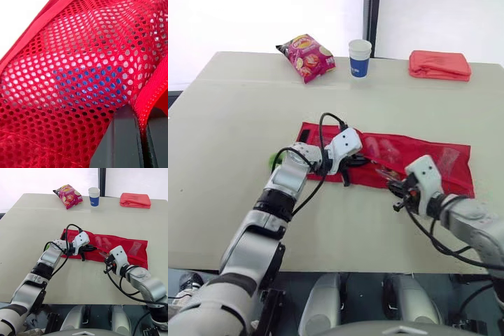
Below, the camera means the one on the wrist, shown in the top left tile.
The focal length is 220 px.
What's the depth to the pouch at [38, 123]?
about 114 millimeters
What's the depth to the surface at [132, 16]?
about 114 millimeters
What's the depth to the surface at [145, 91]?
about 88 millimeters
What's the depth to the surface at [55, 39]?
about 136 millimeters
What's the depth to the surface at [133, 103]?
about 92 millimeters
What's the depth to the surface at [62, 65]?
about 119 millimeters
